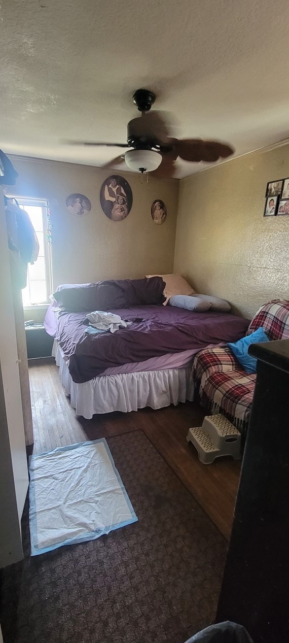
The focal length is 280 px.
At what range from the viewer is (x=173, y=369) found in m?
2.56

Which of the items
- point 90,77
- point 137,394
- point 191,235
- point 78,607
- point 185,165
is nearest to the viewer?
point 78,607

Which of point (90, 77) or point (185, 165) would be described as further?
point (185, 165)

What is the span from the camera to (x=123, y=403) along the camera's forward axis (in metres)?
2.38

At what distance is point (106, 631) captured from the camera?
3.43 feet

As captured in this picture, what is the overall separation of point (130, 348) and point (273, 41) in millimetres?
1966

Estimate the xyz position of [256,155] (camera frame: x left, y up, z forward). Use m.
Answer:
(-1.11, 1.64, 2.81)

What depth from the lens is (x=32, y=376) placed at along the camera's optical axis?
311 cm

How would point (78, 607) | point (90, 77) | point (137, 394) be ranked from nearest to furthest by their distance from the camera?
1. point (78, 607)
2. point (90, 77)
3. point (137, 394)

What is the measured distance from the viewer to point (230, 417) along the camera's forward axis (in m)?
2.06

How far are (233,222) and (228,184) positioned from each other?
45 cm

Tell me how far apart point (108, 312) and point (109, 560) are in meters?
2.01

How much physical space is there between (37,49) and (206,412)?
268 centimetres

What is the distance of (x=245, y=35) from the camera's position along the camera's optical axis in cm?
131

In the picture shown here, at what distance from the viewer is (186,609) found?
1117 mm

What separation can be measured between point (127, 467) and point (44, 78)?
2.46m

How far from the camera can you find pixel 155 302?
3697 mm

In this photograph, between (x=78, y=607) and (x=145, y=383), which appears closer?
(x=78, y=607)

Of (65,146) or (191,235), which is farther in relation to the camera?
(191,235)

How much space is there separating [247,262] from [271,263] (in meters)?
0.31

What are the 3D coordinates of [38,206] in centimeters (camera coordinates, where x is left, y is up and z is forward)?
(130, 141, 344)

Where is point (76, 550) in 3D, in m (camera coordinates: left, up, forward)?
(0.33, -1.11, 1.34)

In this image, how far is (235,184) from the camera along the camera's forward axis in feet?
10.2
